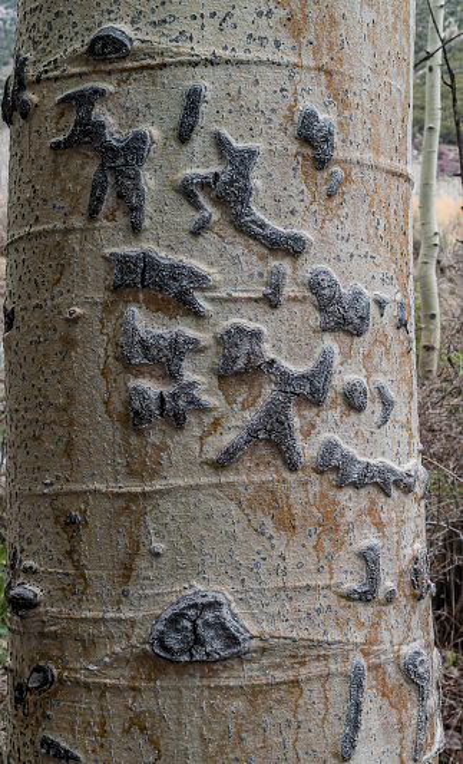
how long the carved letter located at <238, 198> in real life
Roughly 10.5 cm.
I need the actual distance from the carved letter located at <238, 198> to the dark carving on bark located at <280, 397>, not the on-screen one.
Roughly 14.4 cm.
Width across the dark carving on bark located at <280, 397>, please.
Roughly 7.8 cm.
